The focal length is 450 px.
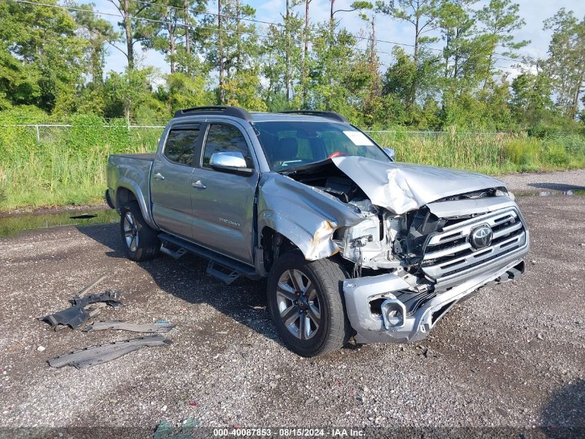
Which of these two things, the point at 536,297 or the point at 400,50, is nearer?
the point at 536,297

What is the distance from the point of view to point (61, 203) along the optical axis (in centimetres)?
1128

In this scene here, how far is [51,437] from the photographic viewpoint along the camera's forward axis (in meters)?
2.73

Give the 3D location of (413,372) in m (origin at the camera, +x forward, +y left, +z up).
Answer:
(3.41, -0.92, -1.16)

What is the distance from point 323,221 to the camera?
3.31 meters

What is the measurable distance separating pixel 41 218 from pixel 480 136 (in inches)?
626

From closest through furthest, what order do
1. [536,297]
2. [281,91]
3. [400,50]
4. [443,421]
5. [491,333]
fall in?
1. [443,421]
2. [491,333]
3. [536,297]
4. [281,91]
5. [400,50]

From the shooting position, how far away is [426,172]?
149 inches

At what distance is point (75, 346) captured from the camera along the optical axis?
3891mm

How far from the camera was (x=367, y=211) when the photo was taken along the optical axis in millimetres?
3412

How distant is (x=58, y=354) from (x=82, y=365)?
36cm

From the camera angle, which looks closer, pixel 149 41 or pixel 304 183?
pixel 304 183

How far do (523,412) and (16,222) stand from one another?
975 centimetres

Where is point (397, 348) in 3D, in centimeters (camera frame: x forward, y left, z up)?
(379, -89, -108)

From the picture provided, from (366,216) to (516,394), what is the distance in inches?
62.8

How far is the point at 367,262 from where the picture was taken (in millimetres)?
3334

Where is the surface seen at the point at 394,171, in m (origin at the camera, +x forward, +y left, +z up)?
(3.44, -0.78, 0.36)

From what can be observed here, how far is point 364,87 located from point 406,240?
93.3 feet

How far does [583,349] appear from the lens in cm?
370

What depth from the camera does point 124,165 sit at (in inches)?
256

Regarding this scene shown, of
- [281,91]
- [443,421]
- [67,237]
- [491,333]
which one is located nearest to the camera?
[443,421]

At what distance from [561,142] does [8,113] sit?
24361 millimetres

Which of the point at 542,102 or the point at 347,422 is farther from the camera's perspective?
the point at 542,102
